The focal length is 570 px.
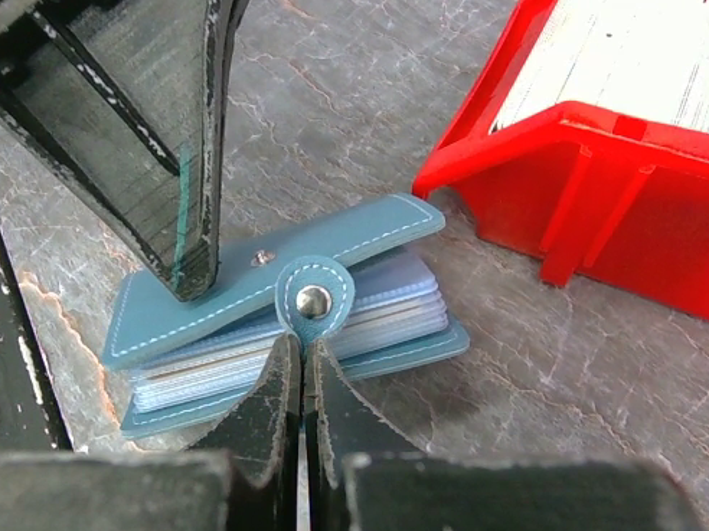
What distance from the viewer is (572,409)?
7.53 inches

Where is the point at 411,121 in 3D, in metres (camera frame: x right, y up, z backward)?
(0.025, 0.065, -0.261)

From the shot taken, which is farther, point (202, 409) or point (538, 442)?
point (538, 442)

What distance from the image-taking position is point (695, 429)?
7.35 inches

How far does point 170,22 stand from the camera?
141 millimetres

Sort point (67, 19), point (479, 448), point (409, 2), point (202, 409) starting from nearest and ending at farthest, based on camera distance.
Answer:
point (67, 19), point (202, 409), point (479, 448), point (409, 2)

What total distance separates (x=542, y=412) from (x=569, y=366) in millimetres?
20

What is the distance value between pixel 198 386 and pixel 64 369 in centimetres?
7.9

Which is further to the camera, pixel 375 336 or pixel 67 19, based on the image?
pixel 375 336

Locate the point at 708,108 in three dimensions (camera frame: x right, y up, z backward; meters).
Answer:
(0.108, 0.048, -0.182)

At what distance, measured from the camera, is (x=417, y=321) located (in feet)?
0.539

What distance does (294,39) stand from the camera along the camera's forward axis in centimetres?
29.4

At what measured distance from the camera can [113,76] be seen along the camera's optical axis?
0.141m

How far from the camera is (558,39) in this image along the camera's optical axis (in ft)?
0.659

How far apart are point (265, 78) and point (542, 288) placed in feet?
0.544

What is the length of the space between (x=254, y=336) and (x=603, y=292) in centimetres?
13.1

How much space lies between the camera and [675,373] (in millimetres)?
196

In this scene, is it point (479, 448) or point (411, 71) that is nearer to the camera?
point (479, 448)

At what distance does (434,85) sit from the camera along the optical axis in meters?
0.272

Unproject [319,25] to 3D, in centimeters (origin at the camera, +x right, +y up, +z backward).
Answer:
(-1.9, 12.6, -29.9)

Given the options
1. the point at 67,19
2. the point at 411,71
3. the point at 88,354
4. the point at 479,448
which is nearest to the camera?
the point at 67,19

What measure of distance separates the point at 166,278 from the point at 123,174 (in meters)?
0.030
